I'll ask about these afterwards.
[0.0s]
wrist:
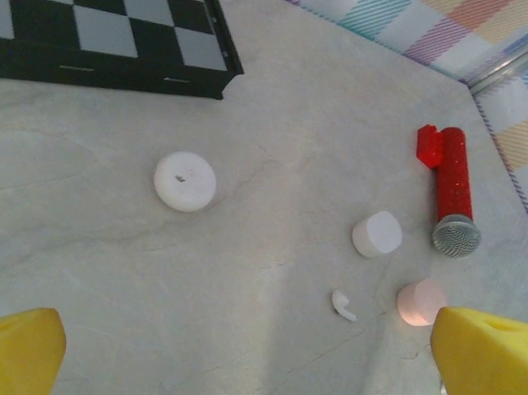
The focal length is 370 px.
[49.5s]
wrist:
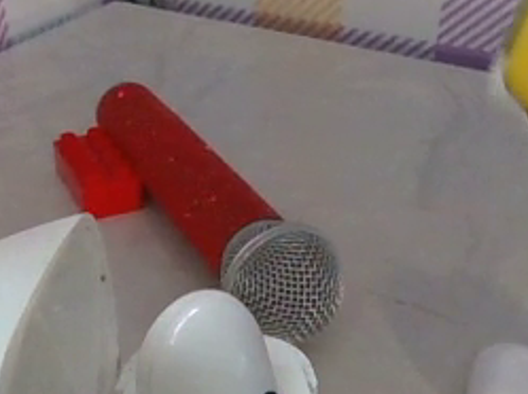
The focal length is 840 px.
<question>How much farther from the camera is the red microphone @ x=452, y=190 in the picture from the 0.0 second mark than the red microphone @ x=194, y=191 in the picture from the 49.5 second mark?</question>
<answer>77 millimetres</answer>
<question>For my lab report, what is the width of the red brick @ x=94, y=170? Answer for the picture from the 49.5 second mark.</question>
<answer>34 millimetres</answer>
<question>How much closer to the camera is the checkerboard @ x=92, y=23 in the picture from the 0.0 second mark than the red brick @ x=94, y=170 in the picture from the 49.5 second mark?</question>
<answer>182 millimetres</answer>
